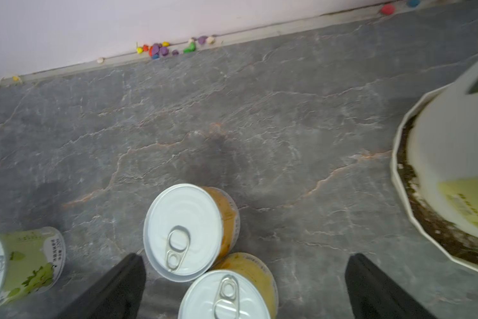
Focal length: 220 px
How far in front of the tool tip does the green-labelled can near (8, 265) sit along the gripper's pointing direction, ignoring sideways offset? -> 84 millimetres.
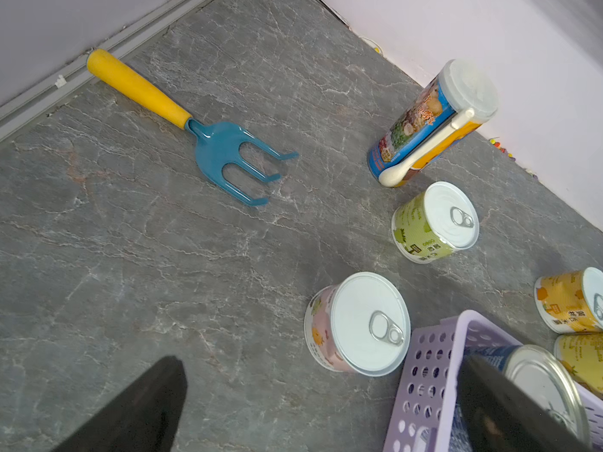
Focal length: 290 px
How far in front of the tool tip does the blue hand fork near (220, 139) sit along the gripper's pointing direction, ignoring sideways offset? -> 241 millimetres.
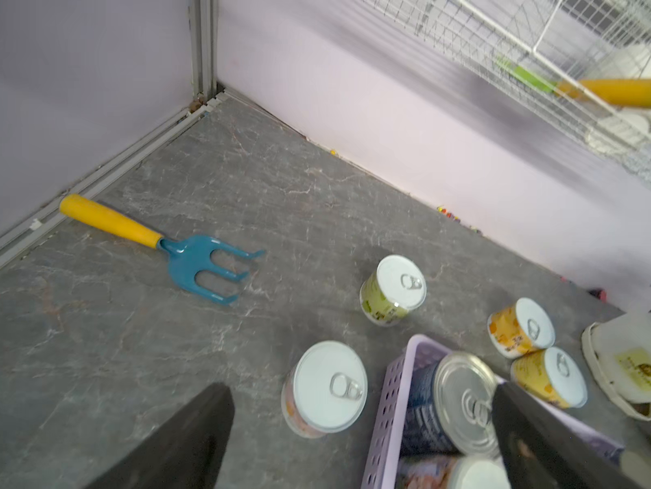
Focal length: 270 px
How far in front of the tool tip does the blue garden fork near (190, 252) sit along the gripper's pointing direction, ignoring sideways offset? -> 234 millimetres.
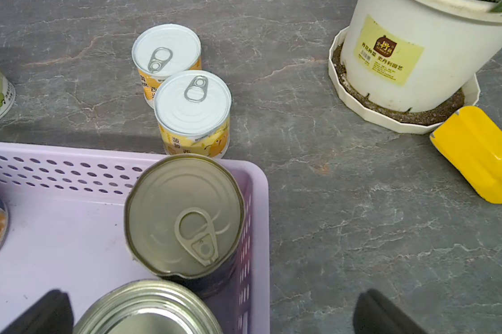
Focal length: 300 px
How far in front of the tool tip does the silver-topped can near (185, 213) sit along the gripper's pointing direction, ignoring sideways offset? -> 82 millimetres.
